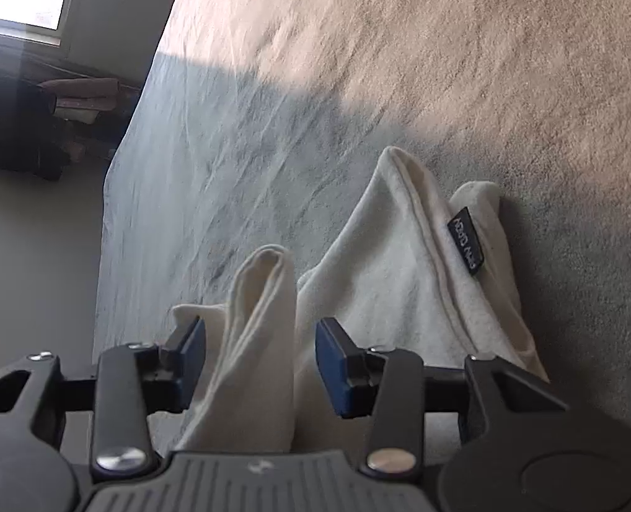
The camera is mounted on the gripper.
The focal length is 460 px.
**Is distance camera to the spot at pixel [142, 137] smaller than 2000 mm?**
yes

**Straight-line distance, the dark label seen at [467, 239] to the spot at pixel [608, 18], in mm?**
97 mm or so.

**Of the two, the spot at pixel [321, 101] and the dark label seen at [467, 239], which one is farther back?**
The farther one is the spot at pixel [321, 101].

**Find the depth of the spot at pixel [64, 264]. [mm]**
About 2084 mm.

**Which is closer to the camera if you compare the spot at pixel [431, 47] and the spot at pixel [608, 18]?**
Closer: the spot at pixel [608, 18]

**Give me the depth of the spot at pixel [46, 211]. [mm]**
The spot at pixel [46, 211] sits about 2218 mm away.

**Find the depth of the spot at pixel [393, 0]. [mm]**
Roughly 239 mm.

